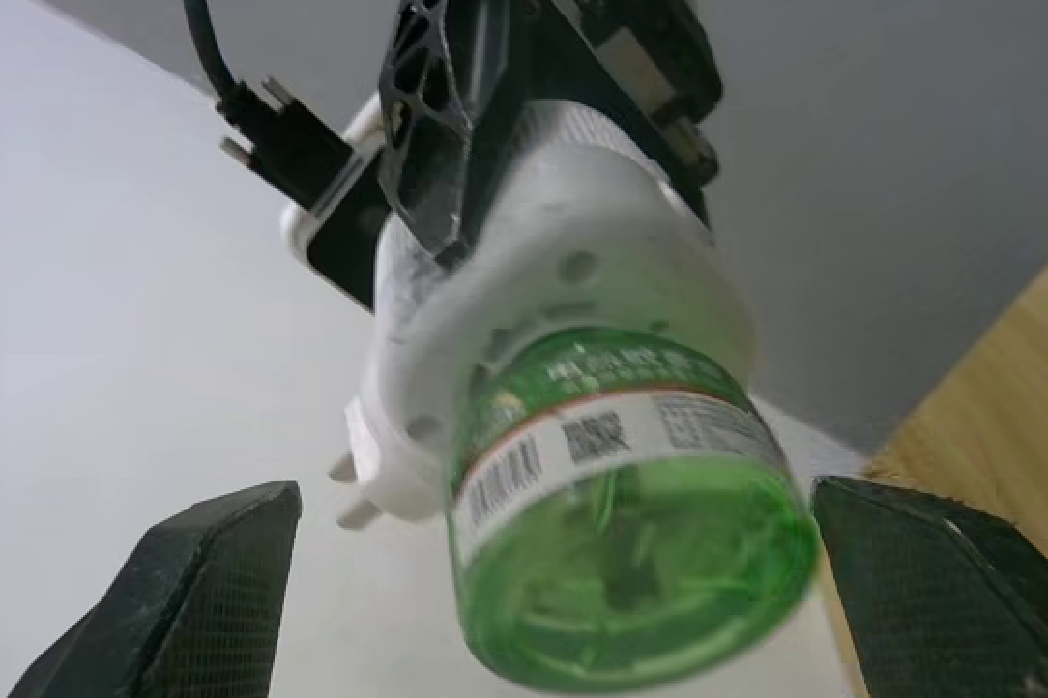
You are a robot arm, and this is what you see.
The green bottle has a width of 4.4 centimeters.
